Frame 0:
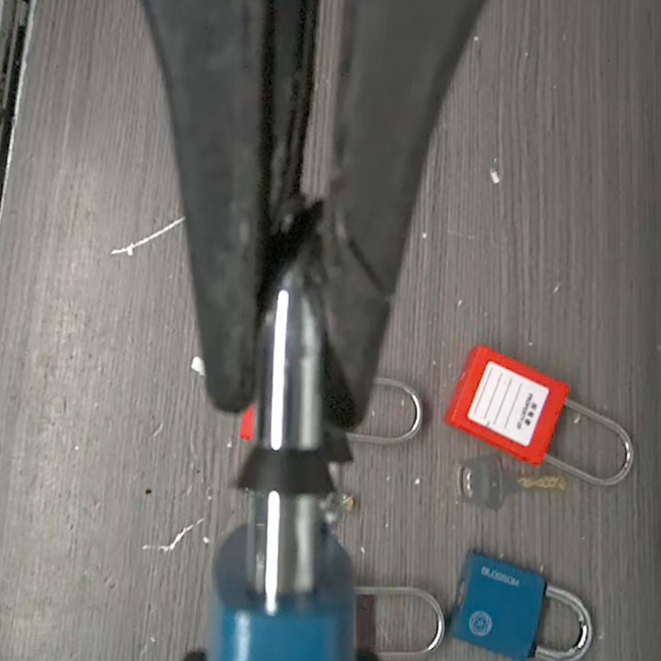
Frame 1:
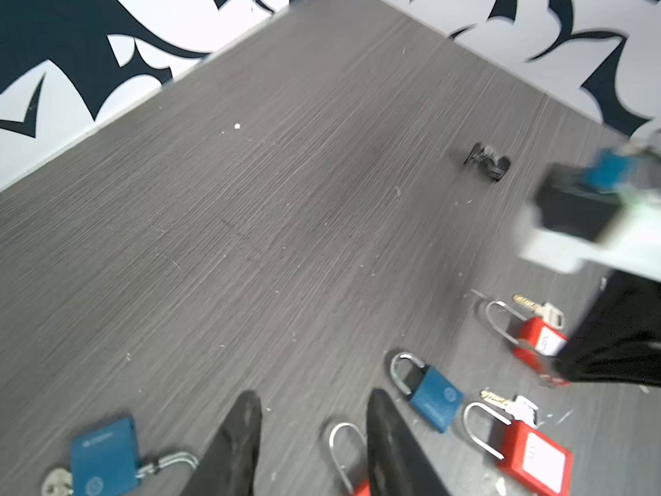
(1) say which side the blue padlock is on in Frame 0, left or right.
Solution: right
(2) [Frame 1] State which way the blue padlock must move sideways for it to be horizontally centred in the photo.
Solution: left
